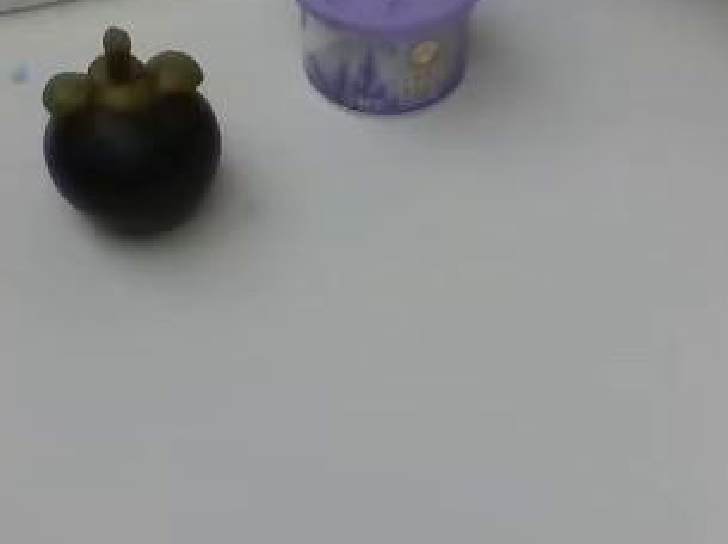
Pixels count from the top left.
How far away does the point at 628,471 sit from the point where this was shot? Round it. 0.47 m
Estimate how far from the lens the point at 8,285 is. Round it. 0.51 m
the point at 256,70 further from lens than the point at 237,402
Yes or no? yes
The point at 120,13 or the point at 304,340: which one is nearer the camera? the point at 304,340
